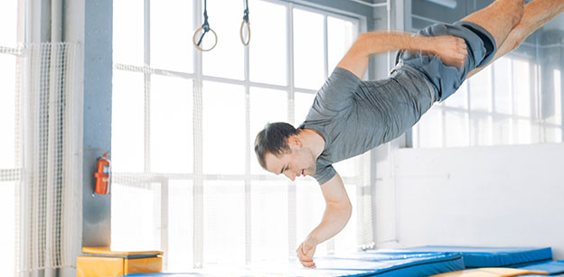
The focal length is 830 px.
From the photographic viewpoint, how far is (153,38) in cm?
800

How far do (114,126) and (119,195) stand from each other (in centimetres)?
63

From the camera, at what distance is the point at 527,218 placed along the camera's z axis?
9.27 meters

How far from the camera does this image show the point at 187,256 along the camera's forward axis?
7923mm

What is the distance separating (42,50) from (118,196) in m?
1.48

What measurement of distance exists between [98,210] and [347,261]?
2153 millimetres

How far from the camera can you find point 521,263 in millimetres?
8401

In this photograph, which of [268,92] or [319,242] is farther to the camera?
[268,92]

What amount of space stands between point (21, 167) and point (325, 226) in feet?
12.6

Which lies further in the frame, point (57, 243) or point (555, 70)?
point (555, 70)

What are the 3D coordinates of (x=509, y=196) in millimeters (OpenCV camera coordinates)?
(2612, 665, 9401)

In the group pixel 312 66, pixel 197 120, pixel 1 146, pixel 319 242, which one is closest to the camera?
pixel 319 242

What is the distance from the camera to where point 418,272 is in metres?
7.00

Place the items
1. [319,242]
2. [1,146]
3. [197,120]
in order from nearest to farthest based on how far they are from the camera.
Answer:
[319,242]
[1,146]
[197,120]

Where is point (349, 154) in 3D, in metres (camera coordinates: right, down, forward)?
(0.29, 0.07, 3.60)

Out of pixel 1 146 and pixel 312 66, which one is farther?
pixel 312 66

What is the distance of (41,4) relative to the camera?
23.4 feet

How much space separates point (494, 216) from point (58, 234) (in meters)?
4.99

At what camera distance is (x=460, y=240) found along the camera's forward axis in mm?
9739

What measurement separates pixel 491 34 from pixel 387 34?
64cm

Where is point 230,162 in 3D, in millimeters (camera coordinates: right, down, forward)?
(-526, 252, 8628)

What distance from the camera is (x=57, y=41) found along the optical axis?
718 centimetres

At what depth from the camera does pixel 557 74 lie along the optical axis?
356 inches
